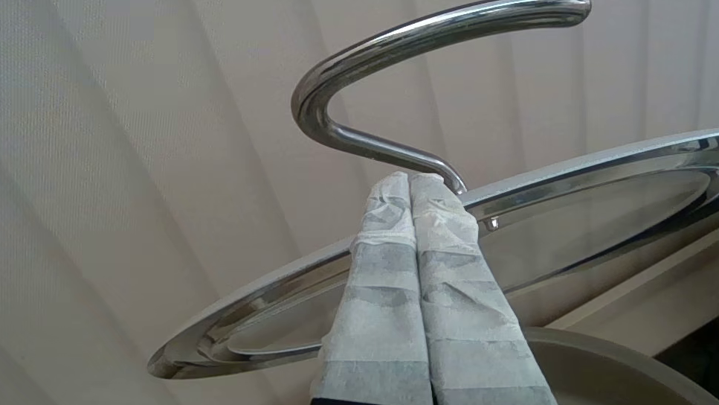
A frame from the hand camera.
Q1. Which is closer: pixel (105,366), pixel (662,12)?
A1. pixel (105,366)

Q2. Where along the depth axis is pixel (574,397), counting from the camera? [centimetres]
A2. 36.7 cm

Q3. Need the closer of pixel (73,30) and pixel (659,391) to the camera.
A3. pixel (73,30)

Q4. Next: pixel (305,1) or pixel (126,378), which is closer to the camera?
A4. pixel (305,1)

